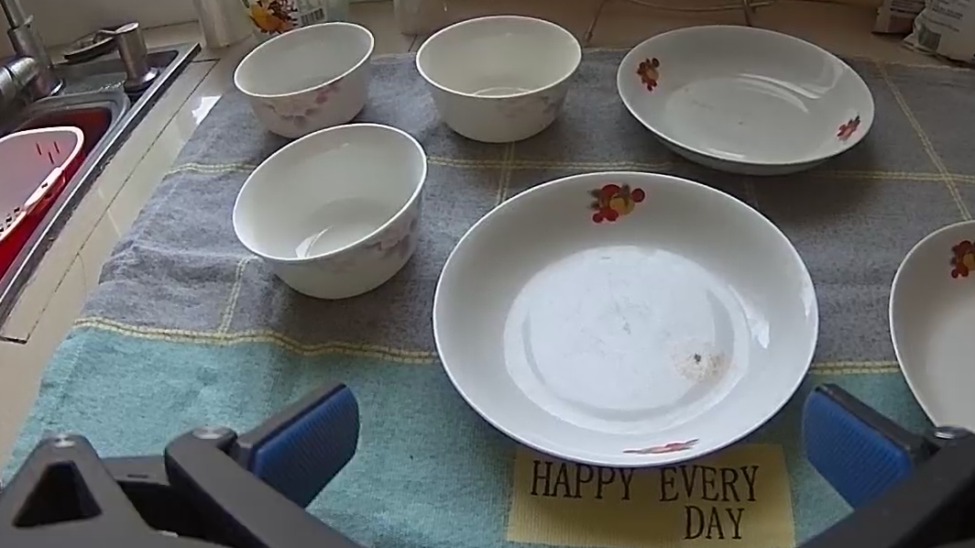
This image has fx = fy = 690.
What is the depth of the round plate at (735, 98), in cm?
47.5
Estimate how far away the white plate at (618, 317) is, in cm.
31.9
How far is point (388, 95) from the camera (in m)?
0.510
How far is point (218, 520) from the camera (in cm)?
7.3
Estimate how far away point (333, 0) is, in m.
0.577
